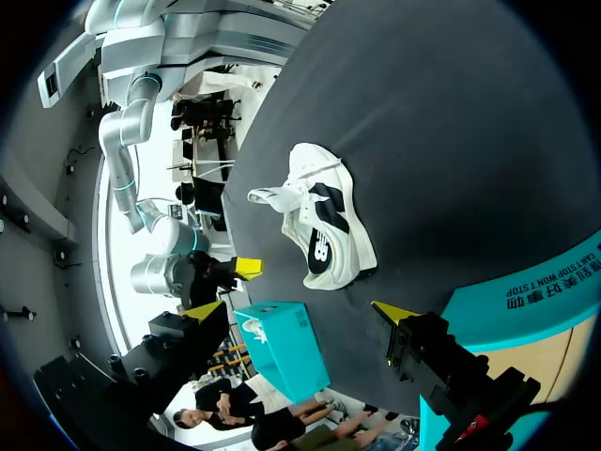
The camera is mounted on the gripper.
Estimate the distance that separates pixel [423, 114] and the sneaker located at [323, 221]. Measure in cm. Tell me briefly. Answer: ~22.8 cm
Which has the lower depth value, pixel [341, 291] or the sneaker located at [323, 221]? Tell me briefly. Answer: The sneaker located at [323, 221] sits closer.
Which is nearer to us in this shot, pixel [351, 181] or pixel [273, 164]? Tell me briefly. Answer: Pixel [351, 181], it seems.
